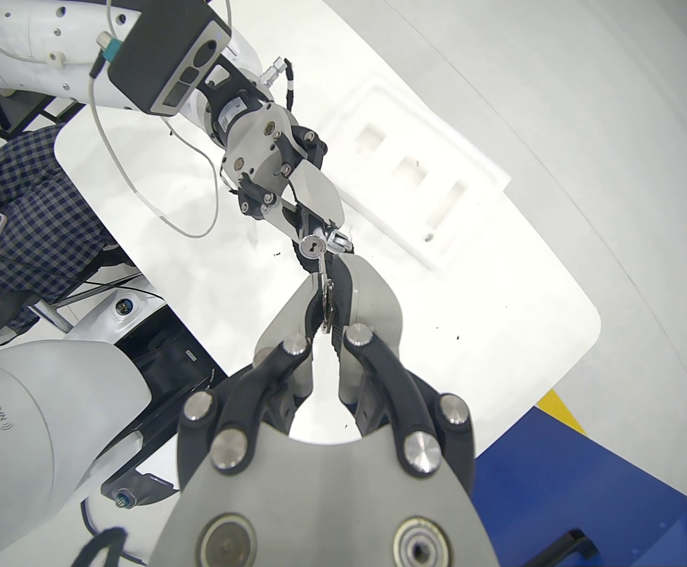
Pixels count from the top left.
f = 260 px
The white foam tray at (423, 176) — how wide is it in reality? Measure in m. Approx. 0.219 meters.
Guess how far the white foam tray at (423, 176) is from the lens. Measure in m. Approx. 0.442 meters.
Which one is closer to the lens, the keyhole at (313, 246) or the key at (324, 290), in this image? The key.
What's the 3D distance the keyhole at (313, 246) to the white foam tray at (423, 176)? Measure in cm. Approx. 34.7 centimeters.
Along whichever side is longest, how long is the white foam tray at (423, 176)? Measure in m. Approx. 0.325 meters.
